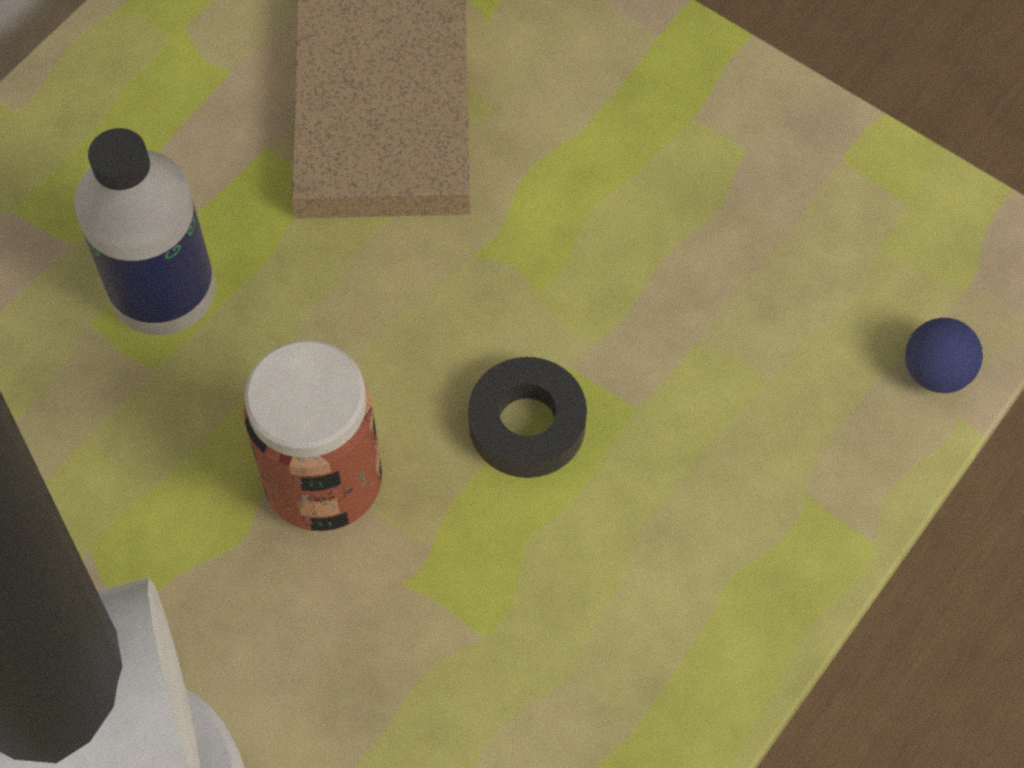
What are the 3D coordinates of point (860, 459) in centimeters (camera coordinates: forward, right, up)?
(106.5, 19.5, -4.2)

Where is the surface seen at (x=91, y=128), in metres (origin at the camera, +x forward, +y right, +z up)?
(1.161, -0.257, 0.156)

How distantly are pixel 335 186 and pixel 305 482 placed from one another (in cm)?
21.5

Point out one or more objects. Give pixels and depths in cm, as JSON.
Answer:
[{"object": "jar", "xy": [313, 435], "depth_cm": 94.6}, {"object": "bottle", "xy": [144, 235], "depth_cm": 100.6}]

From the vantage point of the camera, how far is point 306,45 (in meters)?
1.158

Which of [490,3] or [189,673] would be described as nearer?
[189,673]

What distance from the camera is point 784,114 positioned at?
1167mm

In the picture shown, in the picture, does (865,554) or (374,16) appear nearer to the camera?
(865,554)

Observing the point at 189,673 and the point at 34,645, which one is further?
the point at 189,673

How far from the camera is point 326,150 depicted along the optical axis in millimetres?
1125

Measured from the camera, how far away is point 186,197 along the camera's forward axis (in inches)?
40.12

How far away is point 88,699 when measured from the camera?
2.488 feet

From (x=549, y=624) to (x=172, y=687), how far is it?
0.268 meters

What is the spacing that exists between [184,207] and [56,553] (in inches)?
14.36

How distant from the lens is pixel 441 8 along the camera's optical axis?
1171mm

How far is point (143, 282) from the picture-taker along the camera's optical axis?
3.419ft

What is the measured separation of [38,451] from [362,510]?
0.619 ft

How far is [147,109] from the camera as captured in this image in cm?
116.7
